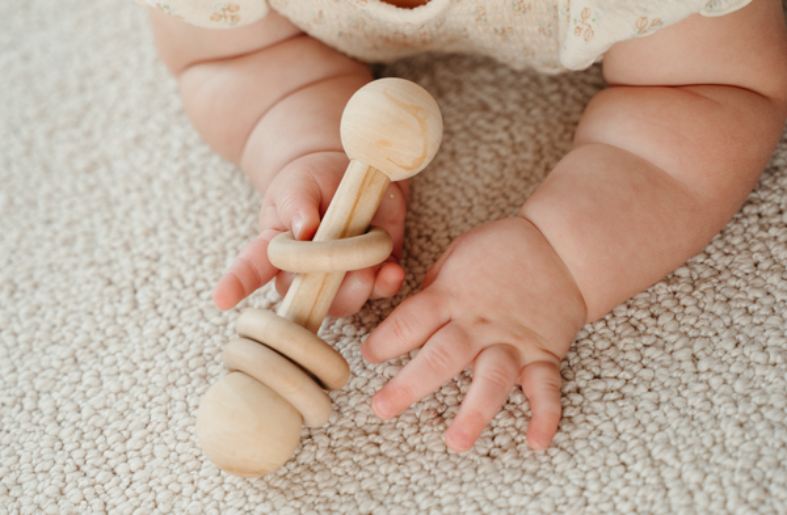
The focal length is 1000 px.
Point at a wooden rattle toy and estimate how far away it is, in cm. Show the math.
Pixel: (319, 264)
Edge pixels: (228, 472), (409, 83)
Apparent size = √((409 - 228)² + (472 - 83)²) = 429 px
Real size ≈ 14.5 cm
Depth = focal length × real size / apparent size = 1000 × 14.5 / 429 = 33.8 cm
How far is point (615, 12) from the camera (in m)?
0.373
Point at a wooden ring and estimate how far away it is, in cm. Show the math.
Pixel: (329, 252)
Edge pixels: (268, 257), (392, 248)
Apparent size = √((392 - 268)² + (257 - 248)²) = 124 px
Real size ≈ 4.2 cm
Depth = focal length × real size / apparent size = 1000 × 4.2 / 124 = 33.9 cm
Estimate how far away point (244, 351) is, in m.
0.336
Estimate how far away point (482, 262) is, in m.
0.374
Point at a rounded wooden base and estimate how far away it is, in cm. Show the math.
Pixel: (247, 426)
Edge pixels: (205, 395), (289, 457)
Apparent size = √((289 - 205)² + (457 - 395)²) = 104 px
Real size ≈ 3.5 cm
Depth = focal length × real size / apparent size = 1000 × 3.5 / 104 = 33.7 cm
